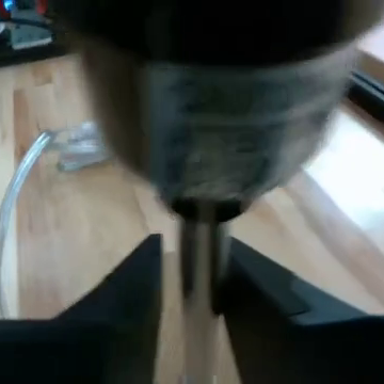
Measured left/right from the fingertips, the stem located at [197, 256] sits 0.3 cm to the left.
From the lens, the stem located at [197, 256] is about 8.5 cm away.
